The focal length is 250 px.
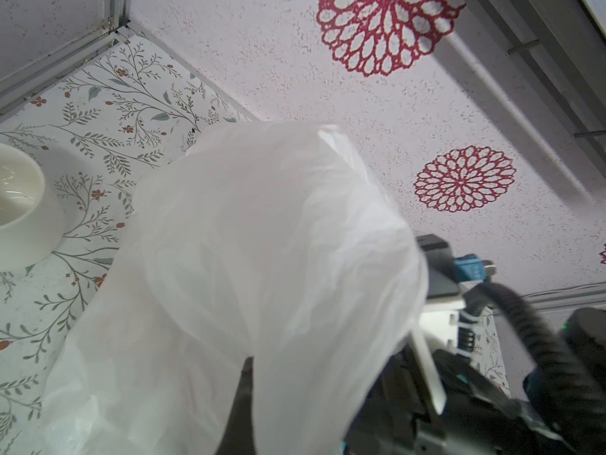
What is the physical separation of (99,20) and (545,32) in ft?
2.16

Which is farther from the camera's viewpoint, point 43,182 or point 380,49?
point 380,49

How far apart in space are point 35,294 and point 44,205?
0.10 meters

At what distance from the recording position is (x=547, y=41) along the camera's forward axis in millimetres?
338

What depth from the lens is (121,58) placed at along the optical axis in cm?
39.4

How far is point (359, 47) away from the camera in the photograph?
44.5 cm

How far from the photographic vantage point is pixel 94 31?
0.40 m

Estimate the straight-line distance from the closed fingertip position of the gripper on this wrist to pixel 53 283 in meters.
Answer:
0.29

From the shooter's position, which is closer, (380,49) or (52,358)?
(52,358)

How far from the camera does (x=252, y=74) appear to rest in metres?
0.50

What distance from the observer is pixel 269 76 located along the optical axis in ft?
1.64

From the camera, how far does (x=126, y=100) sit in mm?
371

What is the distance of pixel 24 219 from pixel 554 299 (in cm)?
111.1

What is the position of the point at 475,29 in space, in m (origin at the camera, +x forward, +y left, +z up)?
(0.409, -0.249, 0.272)

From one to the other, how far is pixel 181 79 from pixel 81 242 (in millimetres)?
339

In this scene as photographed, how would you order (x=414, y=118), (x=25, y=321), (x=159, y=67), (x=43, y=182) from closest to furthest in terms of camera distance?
(x=43, y=182) → (x=25, y=321) → (x=159, y=67) → (x=414, y=118)

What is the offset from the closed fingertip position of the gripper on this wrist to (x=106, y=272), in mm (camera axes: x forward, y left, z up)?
(178, 220, 0)

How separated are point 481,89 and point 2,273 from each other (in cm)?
69.5

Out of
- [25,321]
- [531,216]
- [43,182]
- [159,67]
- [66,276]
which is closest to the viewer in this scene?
[43,182]

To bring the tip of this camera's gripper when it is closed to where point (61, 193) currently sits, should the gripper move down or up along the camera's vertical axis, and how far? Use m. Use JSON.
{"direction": "up", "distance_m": 0.088}

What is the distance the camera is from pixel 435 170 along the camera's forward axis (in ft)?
1.93

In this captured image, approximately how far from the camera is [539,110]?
1.577 ft

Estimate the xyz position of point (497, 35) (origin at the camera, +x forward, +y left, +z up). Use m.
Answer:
(0.350, -0.237, 0.223)

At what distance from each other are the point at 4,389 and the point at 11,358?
0.078 feet

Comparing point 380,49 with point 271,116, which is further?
point 271,116

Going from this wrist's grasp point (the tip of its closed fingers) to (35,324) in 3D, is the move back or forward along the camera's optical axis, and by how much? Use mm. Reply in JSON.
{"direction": "forward", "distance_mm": 125}

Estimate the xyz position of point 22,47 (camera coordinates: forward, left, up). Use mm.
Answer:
(305, 397, 240)
